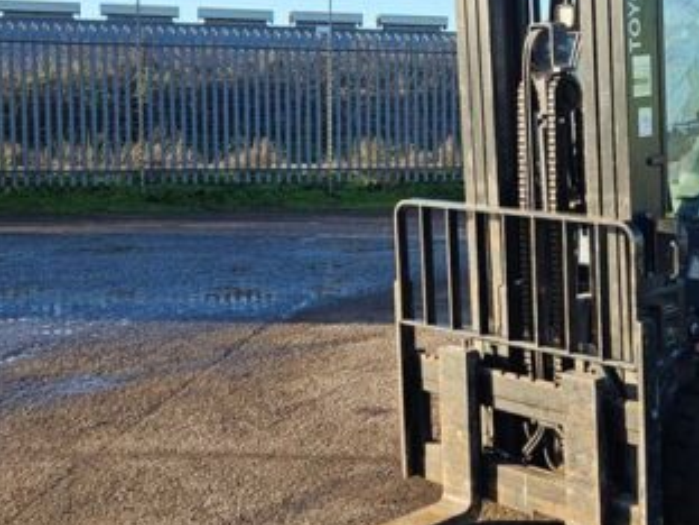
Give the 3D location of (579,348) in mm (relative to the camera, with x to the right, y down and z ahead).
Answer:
(861, 327, 4691)

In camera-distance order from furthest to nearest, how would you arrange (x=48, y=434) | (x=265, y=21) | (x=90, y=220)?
(x=265, y=21), (x=90, y=220), (x=48, y=434)

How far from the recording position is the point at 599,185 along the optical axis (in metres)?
4.67

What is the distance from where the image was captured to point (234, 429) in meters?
7.08

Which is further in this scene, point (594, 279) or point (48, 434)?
point (48, 434)

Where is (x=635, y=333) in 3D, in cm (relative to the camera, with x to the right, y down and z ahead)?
(103, 26, 450)

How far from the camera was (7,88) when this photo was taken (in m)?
21.1

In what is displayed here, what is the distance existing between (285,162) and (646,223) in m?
17.2

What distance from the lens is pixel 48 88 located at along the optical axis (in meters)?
21.1

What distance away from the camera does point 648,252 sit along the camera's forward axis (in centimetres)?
464

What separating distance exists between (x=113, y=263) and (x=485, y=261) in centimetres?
918

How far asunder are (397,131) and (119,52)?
15.4 ft

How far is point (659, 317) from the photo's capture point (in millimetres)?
4582

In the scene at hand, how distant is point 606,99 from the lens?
4563mm

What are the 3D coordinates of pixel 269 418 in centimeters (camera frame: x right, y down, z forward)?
(-43, 87, 731)

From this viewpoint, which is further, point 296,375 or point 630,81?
point 296,375

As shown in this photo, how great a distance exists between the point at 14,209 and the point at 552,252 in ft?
51.8

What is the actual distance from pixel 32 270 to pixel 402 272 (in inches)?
335

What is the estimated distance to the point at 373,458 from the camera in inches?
251

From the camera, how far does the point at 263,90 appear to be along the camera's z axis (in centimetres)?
2152

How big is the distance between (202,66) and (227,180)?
1.94m

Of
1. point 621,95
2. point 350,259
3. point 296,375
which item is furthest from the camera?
point 350,259

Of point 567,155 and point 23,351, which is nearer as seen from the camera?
point 567,155
